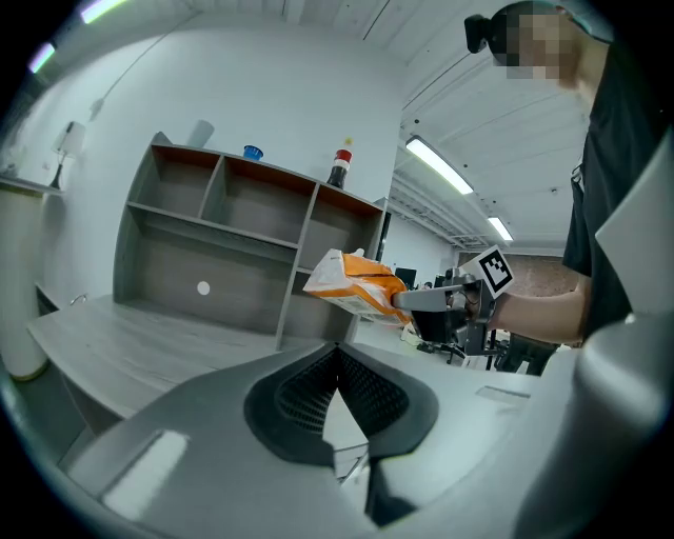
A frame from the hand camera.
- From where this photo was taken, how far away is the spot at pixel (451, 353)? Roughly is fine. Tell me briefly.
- The distance from the camera to the spot at pixel (451, 353) is 210 cm.
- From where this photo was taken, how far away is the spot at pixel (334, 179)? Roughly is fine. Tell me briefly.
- The distance from the camera to the spot at pixel (334, 179) is 50 cm.
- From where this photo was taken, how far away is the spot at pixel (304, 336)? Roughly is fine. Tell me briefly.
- The distance from the camera to the spot at pixel (304, 336) is 61 cm.
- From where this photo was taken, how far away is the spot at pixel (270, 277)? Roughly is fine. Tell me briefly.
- The distance from the camera to the spot at pixel (270, 277) is 55 cm.
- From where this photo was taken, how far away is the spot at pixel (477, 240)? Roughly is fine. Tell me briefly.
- The distance from the camera to the spot at pixel (477, 240) is 380 cm.
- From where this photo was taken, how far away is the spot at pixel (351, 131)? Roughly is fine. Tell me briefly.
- The distance from the camera to the spot at pixel (351, 131) is 61 cm.
